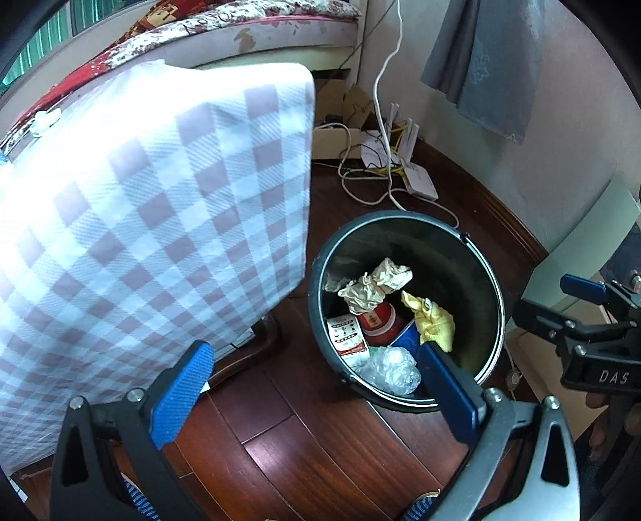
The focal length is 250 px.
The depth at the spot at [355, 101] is 68 centimetres.
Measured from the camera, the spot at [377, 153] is 69 centimetres away.
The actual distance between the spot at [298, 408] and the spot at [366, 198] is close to 54 centimetres.
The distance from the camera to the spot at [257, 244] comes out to 16 centimetres.
